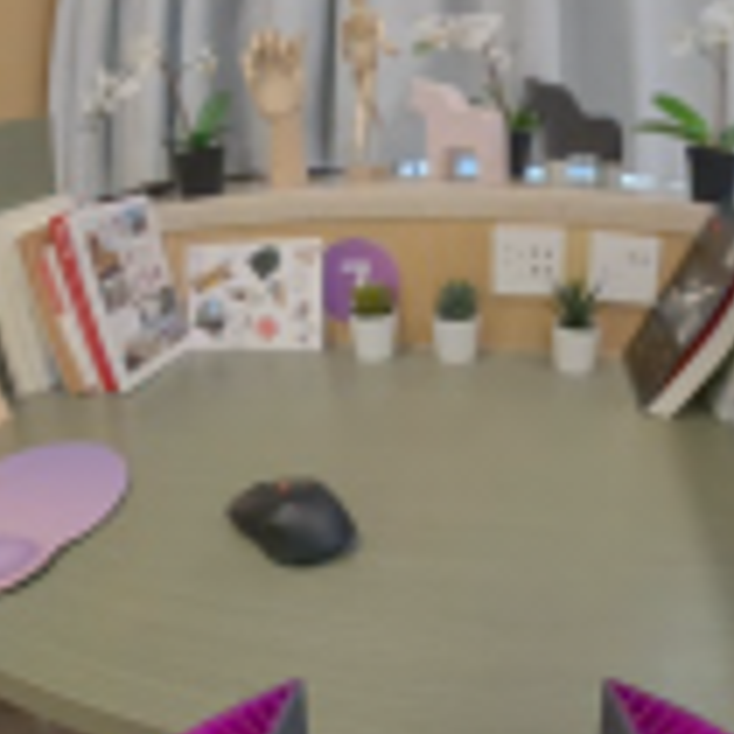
Operator: Depth reading at point (506, 688) (centimeters)?
Robot: Estimated at 30.8 cm.
Operator: Depth reading at point (59, 408) (centimeters)?
Robot: Estimated at 74.0 cm.
Operator: Depth reading at point (115, 122) (centimeters)?
Robot: Estimated at 120.5 cm.
Operator: Depth reading at point (387, 527) (centimeters)?
Robot: Estimated at 46.1 cm.
Operator: Depth reading at point (471, 394) (centimeters)?
Robot: Estimated at 67.8 cm.
Operator: Depth reading at point (136, 24) (centimeters)?
Robot: Estimated at 102.3 cm.
